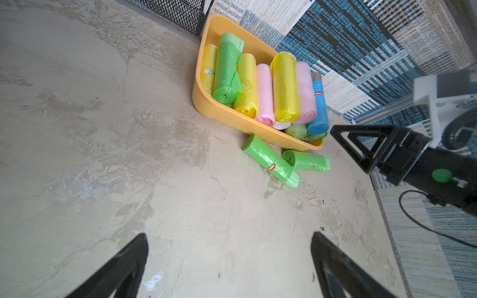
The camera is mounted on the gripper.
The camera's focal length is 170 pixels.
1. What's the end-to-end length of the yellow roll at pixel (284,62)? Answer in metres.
About 0.144 meters.
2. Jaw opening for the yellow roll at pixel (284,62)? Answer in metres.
About 0.046 meters.
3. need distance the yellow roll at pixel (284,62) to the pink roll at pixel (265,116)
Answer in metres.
About 0.122 meters.
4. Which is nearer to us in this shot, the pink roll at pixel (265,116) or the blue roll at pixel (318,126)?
The pink roll.
